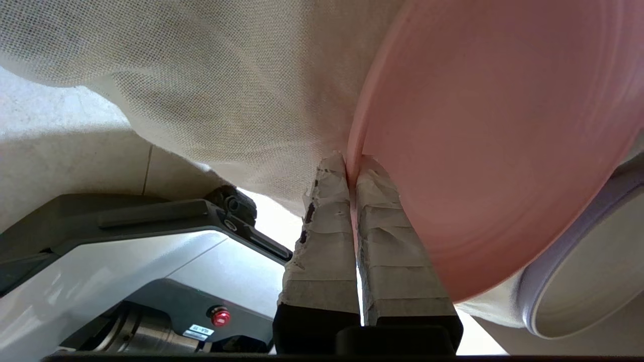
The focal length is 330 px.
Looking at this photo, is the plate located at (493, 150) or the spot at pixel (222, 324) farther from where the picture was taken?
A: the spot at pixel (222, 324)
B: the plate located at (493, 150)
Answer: A
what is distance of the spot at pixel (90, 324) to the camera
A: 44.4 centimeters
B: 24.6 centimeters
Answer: A
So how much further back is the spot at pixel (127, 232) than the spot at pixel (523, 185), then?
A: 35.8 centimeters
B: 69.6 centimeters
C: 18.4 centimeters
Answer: C
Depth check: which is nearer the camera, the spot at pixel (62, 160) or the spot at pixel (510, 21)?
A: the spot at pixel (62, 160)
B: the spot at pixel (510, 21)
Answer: B
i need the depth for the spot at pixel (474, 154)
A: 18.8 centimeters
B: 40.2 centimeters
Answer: A
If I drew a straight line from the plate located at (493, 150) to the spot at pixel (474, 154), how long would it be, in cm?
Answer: 1.5 centimeters
